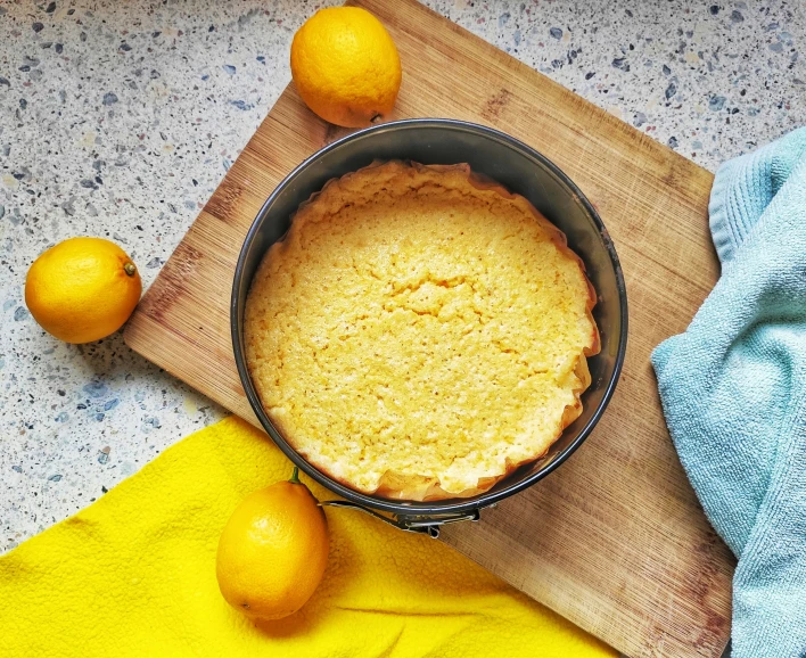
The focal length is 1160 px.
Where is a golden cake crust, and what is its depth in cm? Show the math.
Location: (419, 331)
Endpoints: (248, 314), (597, 352)
Apparent span = sqrt((597 - 248)^2 + (352 - 314)^2) = 351 px
True span ≈ 18.8 cm
Distance from the camera = focal length * true span / apparent span = 1160 * 18.8 / 351 = 62.1 cm
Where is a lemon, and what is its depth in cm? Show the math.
Location: (273, 551)
Endpoints: (251, 616), (296, 469)
Apparent span = sqrt((296 - 251)^2 + (616 - 469)^2) = 154 px
True span ≈ 8.2 cm
Distance from the camera = focal length * true span / apparent span = 1160 * 8.2 / 154 = 61.8 cm
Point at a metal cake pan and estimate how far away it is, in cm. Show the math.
Location: (517, 180)
Endpoints: (391, 122), (537, 480)
Apparent span = sqrt((537 - 391)^2 + (480 - 122)^2) = 387 px
True span ≈ 20.2 cm
Distance from the camera = focal length * true span / apparent span = 1160 * 20.2 / 387 = 60.5 cm
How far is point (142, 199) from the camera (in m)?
0.682
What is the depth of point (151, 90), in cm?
68.7
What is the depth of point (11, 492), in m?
0.676
